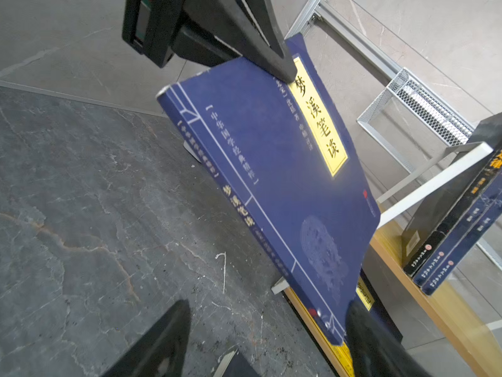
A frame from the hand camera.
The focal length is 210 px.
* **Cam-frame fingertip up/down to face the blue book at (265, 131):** up
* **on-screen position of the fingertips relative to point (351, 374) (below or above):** above
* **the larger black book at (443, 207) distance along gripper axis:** 0.160 metres
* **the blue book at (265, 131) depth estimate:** 0.140 metres
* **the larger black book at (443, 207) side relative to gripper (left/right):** right
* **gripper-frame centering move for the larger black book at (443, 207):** 0.222 metres right, 0.050 metres down
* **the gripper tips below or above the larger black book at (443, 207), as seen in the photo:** below
